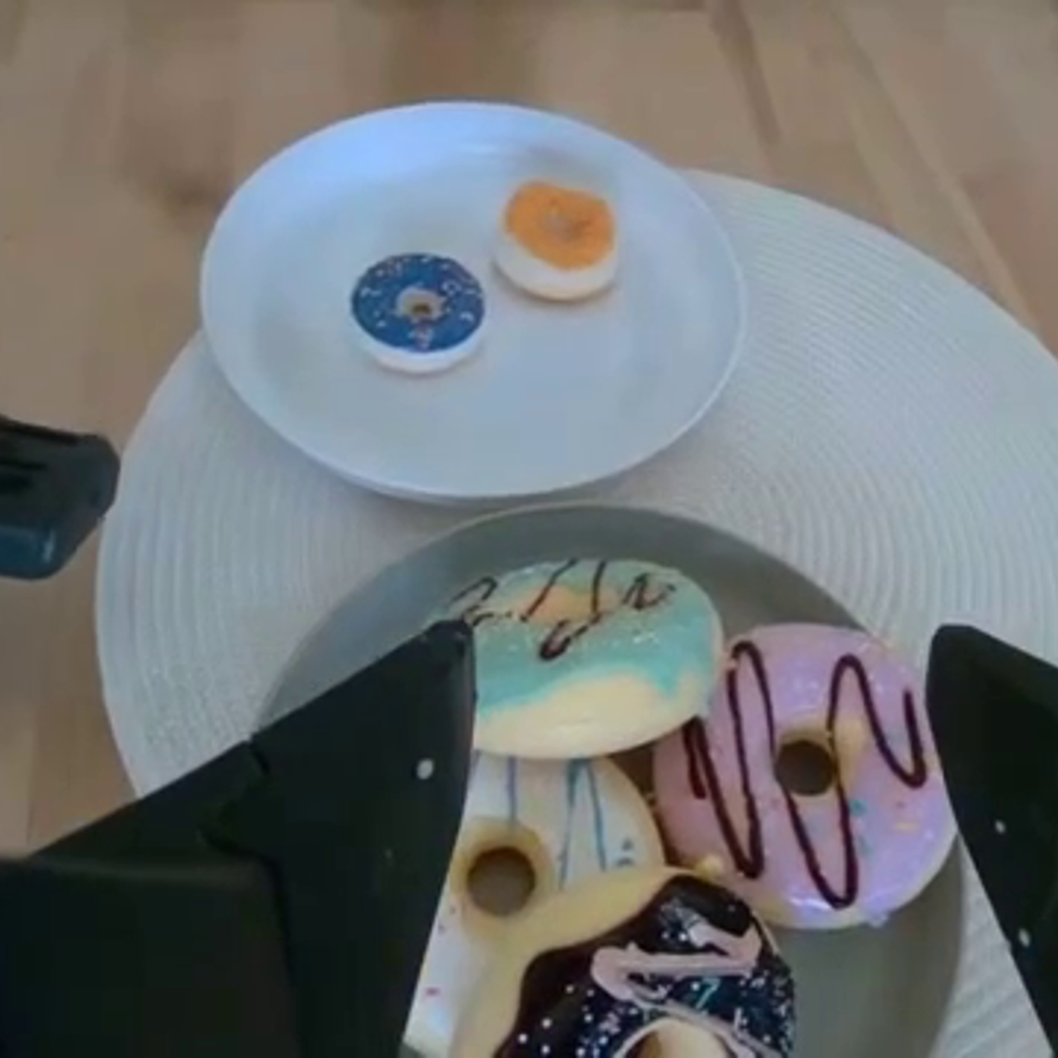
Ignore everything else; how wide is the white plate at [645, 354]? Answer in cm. 19.6 centimeters.
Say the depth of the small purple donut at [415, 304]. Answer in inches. 13.5 inches.
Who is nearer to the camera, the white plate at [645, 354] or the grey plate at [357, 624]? The grey plate.
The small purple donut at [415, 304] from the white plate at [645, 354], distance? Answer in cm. 8.5 centimeters.
